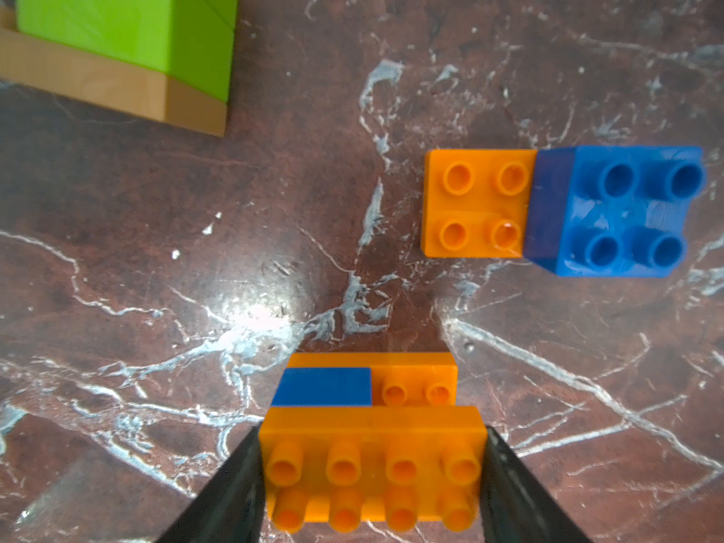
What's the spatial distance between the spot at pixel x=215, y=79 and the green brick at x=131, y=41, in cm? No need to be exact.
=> 2
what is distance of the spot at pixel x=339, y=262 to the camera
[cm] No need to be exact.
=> 11
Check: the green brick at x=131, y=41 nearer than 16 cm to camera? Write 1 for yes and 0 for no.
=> 1
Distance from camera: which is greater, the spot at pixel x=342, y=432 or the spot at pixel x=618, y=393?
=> spot at pixel x=618, y=393
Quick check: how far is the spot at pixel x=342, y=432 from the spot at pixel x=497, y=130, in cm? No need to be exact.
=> 10
